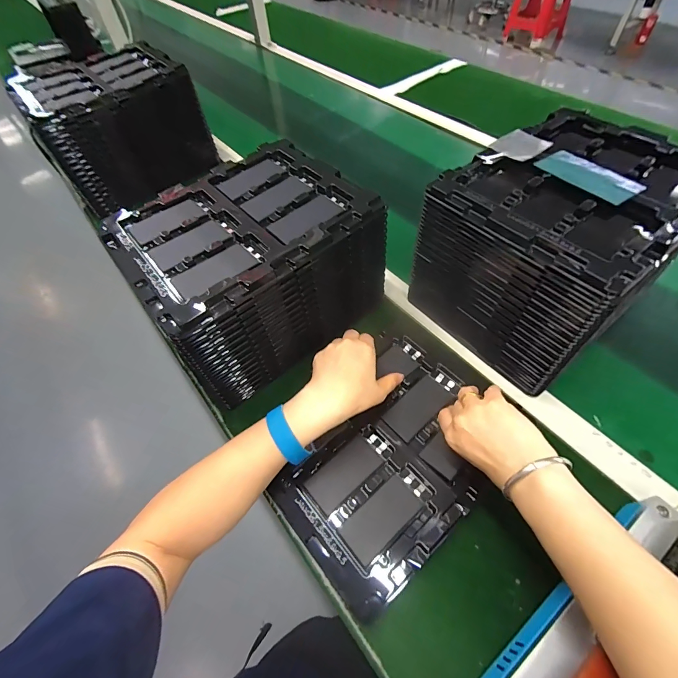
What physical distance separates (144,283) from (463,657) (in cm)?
46.2

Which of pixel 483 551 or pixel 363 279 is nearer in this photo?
pixel 483 551

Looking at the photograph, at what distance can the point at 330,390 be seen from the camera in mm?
365

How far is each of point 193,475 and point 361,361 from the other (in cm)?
20.4

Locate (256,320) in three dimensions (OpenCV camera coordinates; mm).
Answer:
(-89, -20, 384)

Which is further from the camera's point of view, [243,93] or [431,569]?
[243,93]

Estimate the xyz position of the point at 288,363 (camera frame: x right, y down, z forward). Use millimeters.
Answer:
(-68, 33, 482)

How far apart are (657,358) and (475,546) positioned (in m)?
0.36

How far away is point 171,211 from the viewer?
0.44 meters

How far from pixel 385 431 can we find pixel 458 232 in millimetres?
239

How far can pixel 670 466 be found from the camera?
0.39m

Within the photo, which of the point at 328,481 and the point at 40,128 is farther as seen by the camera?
the point at 40,128

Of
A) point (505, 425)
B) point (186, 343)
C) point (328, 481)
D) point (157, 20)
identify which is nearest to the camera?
point (505, 425)

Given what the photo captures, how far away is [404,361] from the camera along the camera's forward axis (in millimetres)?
468

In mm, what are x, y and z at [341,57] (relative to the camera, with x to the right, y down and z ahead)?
(9, -1206, 1530)

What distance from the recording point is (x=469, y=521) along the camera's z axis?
36.5cm

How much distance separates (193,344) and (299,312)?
128 mm

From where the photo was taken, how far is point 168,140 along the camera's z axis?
69.2 centimetres

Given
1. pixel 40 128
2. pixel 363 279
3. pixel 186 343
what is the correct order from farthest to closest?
pixel 40 128 → pixel 363 279 → pixel 186 343

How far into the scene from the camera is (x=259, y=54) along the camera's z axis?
128.2 centimetres

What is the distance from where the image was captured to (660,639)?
0.607 ft

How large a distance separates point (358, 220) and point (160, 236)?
0.23 m

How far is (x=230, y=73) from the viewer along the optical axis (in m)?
1.33
